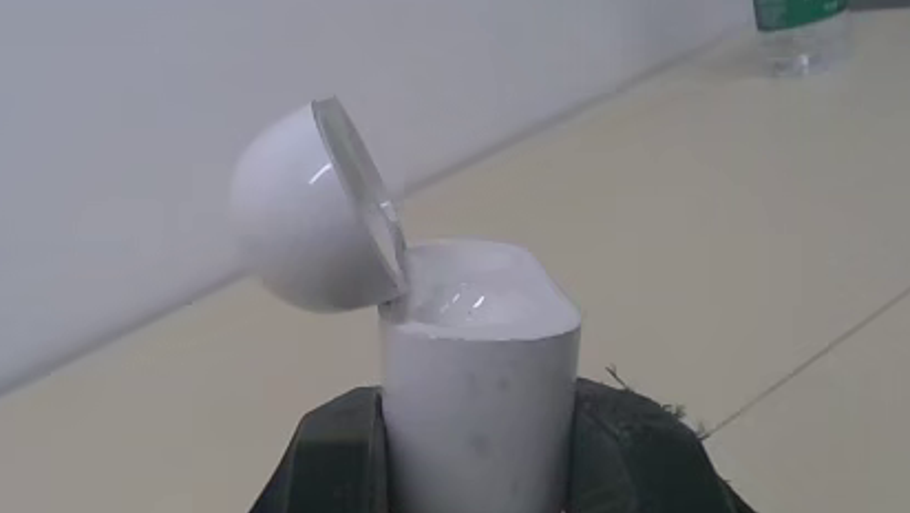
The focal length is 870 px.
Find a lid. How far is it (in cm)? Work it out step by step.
Pixel: (319, 231)
Opposite edges: (272, 125), (350, 307)
Span in pixels = √((350 − 272)² + (307 − 125)²) = 198 px
True span ≈ 1.9 cm
Distance = focal length × true span ÷ span in pixels = 870 × 1.9 ÷ 198 = 8.3 cm
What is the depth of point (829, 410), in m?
0.308
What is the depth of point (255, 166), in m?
0.080
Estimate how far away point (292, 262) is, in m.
0.081
